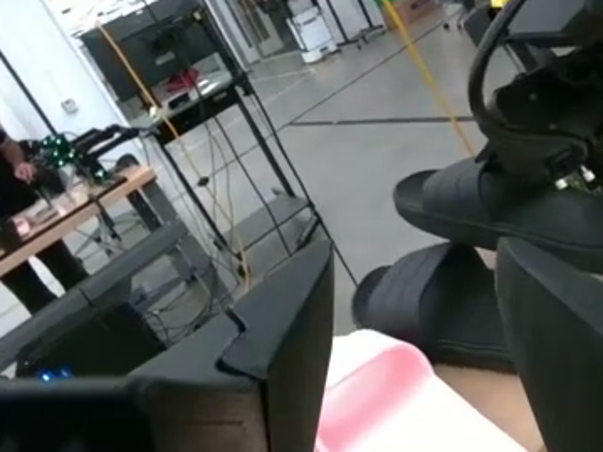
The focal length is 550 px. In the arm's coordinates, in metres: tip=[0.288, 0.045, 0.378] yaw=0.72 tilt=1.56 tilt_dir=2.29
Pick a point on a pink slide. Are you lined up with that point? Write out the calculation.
Pink slide: pixel (398, 415)
Going straight down, the gripper lands: below the image
Gap right in the image ≈ -0.072 m
Gap up in the image ≈ 0.187 m
Image right, in the arm's axes = (cos(yaw), sin(yaw)) = (cos(0.72), sin(0.72)) = (0.752, 0.659)
Image up, in the arm's axes = (-sin(yaw), cos(yaw)) = (-0.659, 0.752)
Move = gap right · image right + gap up · image up = -0.072 · (0.752, 0.659) + 0.187 · (-0.659, 0.752) = (-0.177, 0.093) m
Target = tip + move = (0.288, 0.045) + (-0.177, 0.093) = (0.111, 0.138) m
Length of the move = √((-0.177)² + 0.093²) = 0.200 m
Lined up (within 0.02 m)? 0.200 ≥ 0.02, so no
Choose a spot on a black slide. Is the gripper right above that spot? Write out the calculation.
Black slide: pixel (425, 299)
Going straight down, the gripper lands: below the image
Gap right in the image ≈ -0.034 m
Gap up in the image ≈ 0.263 m
Image right, in the arm's axes = (cos(yaw), sin(yaw)) = (cos(0.72), sin(0.72)) = (0.752, 0.659)
Image up, in the arm's axes = (-sin(yaw), cos(yaw)) = (-0.659, 0.752)
Move = gap right · image right + gap up · image up = -0.034 · (0.752, 0.659) + 0.263 · (-0.659, 0.752) = (-0.199, 0.175) m
Target = tip + move = (0.288, 0.045) + (-0.199, 0.175) = (0.089, 0.220) m
Length of the move = √((-0.199)² + 0.175²) = 0.265 m
Lined up (within 0.02 m)? 0.265 ≥ 0.02, so no
